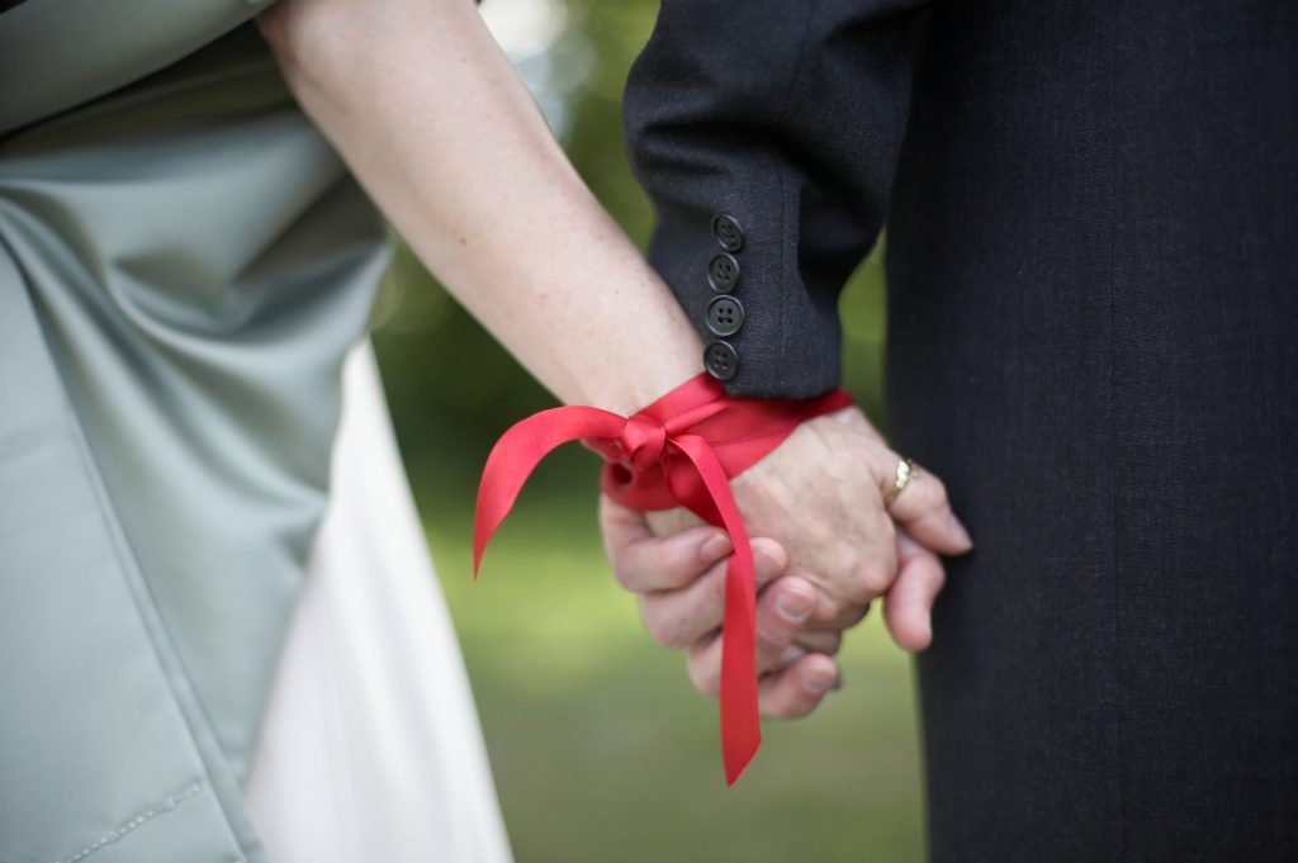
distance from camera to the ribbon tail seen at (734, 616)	604 mm.
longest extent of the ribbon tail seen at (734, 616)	135 mm.
